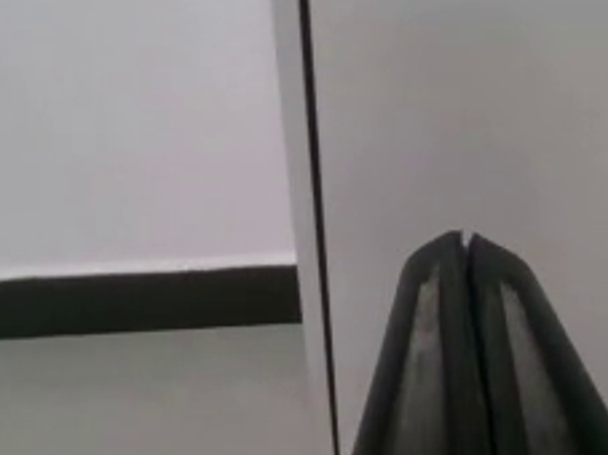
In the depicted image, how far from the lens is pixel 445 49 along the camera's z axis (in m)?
0.27

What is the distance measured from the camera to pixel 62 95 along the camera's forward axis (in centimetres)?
56.0

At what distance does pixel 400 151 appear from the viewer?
0.963 feet

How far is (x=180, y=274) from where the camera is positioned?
25.32 inches

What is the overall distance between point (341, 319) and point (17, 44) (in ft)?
0.99

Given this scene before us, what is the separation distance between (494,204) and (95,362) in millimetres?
435

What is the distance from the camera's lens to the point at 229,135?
0.58 m

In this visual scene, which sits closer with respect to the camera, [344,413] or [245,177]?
[344,413]

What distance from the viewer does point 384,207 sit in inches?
12.16

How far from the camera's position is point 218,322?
667 mm

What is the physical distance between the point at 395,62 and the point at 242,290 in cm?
40.0

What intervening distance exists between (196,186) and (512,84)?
0.35m

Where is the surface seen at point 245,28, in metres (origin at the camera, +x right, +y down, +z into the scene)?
(-0.034, -0.117, 0.529)

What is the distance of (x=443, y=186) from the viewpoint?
304mm

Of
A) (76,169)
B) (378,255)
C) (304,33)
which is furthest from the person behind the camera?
(76,169)

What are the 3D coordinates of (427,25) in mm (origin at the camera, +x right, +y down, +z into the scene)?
(37, -61, 264)

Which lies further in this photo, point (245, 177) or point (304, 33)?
point (245, 177)

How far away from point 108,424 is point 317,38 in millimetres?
440

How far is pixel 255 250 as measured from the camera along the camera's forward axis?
25.09 inches

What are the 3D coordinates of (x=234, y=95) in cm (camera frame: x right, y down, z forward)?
(-4.3, -8.2, 55.8)

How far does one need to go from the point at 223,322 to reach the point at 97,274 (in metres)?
0.10

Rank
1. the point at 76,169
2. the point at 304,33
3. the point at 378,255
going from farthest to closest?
the point at 76,169
the point at 378,255
the point at 304,33

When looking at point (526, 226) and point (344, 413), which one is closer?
point (526, 226)
